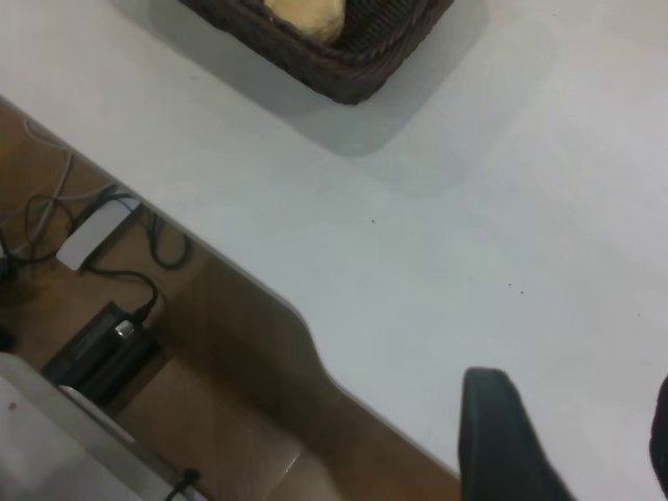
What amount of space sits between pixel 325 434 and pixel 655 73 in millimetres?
964

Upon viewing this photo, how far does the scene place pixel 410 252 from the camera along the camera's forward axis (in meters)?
0.45

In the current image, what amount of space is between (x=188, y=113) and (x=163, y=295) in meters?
0.97

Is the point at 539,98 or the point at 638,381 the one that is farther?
the point at 539,98

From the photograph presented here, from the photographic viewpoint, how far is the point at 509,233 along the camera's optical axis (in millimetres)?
454

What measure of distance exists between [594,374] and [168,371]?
1.07 m

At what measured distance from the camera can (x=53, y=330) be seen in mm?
1406

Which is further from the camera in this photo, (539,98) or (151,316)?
(151,316)

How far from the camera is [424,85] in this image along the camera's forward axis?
50.1 cm

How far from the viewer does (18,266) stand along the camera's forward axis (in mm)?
1462

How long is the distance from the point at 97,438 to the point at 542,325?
1.737 ft

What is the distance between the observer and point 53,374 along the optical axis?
4.288ft

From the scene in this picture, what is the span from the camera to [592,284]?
440mm

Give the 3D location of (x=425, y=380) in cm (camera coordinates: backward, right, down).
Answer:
(-41.7, 6.3, 8.2)

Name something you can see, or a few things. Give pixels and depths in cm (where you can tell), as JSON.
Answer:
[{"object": "white adapter", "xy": [94, 233], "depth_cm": 145.4}, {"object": "basket", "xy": [355, 67], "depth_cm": 39.8}, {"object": "black box", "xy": [105, 350], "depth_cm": 131.5}, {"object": "bread", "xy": [305, 15]}]

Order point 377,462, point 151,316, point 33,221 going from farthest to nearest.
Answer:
point 33,221 → point 151,316 → point 377,462

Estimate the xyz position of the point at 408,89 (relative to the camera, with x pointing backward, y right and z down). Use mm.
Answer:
(-499, 63, -131)

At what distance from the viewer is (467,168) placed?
0.47 metres
